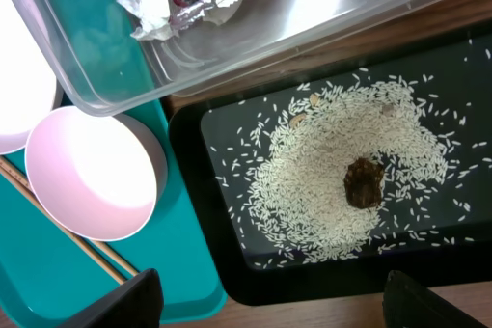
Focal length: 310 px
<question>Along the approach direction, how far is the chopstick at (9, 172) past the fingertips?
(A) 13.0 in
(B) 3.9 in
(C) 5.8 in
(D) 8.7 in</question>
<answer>D</answer>
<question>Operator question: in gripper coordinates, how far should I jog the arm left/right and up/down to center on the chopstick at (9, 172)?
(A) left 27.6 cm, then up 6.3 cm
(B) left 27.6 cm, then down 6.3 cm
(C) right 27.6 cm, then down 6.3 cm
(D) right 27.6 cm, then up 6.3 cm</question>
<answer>B</answer>
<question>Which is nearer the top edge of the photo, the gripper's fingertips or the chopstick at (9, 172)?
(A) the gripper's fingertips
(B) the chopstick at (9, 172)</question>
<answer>B</answer>
